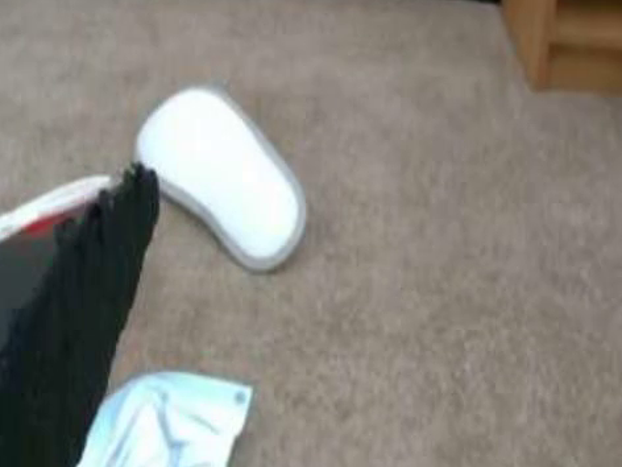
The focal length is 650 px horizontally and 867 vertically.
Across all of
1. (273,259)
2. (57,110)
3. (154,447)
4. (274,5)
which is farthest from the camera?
(274,5)

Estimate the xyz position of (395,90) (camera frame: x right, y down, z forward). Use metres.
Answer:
(0.122, -0.152, 0.903)

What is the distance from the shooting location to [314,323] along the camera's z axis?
1.890 feet

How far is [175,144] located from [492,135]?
39.9 centimetres

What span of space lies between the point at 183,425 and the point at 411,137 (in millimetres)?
449

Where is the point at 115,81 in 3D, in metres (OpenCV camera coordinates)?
(-0.266, -0.158, 0.904)

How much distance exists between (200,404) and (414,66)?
603mm

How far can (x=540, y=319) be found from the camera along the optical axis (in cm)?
58.3

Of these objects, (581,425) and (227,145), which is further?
(227,145)

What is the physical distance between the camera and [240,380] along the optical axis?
532 millimetres

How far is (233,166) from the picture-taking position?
670mm

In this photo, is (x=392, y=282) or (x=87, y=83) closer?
(x=392, y=282)

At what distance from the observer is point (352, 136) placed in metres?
0.81

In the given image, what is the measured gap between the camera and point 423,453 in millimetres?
483

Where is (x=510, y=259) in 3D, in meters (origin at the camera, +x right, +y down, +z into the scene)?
(0.204, 0.020, 0.644)

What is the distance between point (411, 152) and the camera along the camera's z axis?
78.8 centimetres

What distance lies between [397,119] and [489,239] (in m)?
0.23

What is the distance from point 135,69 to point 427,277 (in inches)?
20.22

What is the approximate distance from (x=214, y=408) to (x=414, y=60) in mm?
620

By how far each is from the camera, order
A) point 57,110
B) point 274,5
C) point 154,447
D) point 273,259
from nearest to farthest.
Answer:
point 154,447 → point 273,259 → point 57,110 → point 274,5

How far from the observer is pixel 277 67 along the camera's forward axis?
3.110 ft

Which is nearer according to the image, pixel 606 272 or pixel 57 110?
pixel 606 272

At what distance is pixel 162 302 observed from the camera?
1.945 ft
